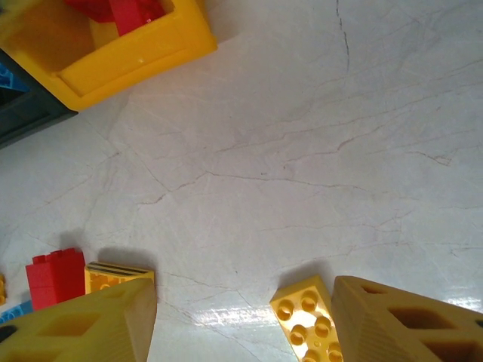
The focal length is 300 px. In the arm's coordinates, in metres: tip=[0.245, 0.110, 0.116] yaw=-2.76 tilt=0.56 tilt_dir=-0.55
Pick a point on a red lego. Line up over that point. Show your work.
Red lego: at (56, 273)
Spot straight below the gripper: (299, 233)
Error right in the picture ≈ -0.191 m
Error up in the picture ≈ -0.040 m
Picture right, in the arm's axes = (cos(yaw), sin(yaw)) = (cos(-2.76), sin(-2.76)) = (-0.928, -0.372)
Picture up, in the arm's axes = (-sin(yaw), cos(yaw)) = (0.372, -0.928)
Move = error right × picture right + error up × picture up = -0.191 × (-0.928, -0.372) + (-0.040) × (0.372, -0.928) = (0.162, 0.108) m
Goal = tip + move = (0.245, 0.110) + (0.162, 0.108) = (0.407, 0.218) m
Distance to move = √(0.162² + 0.108²) = 0.195 m
Lined up to begin with (within 0.02 m)? 0.195 ≥ 0.02, so no
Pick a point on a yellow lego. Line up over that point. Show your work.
Yellow lego: at (101, 275)
Spot straight below the gripper: (299, 233)
Error right in the picture ≈ -0.150 m
Error up in the picture ≈ -0.039 m
Picture right, in the arm's axes = (cos(yaw), sin(yaw)) = (cos(-2.76), sin(-2.76)) = (-0.928, -0.372)
Picture up, in the arm's axes = (-sin(yaw), cos(yaw)) = (0.372, -0.928)
Move = error right × picture right + error up × picture up = -0.150 × (-0.928, -0.372) + (-0.039) × (0.372, -0.928) = (0.125, 0.092) m
Goal = tip + move = (0.245, 0.110) + (0.125, 0.092) = (0.370, 0.202) m
Distance to move = √(0.125² + 0.092²) = 0.155 m
Lined up to begin with (within 0.02 m)? 0.155 ≥ 0.02, so no
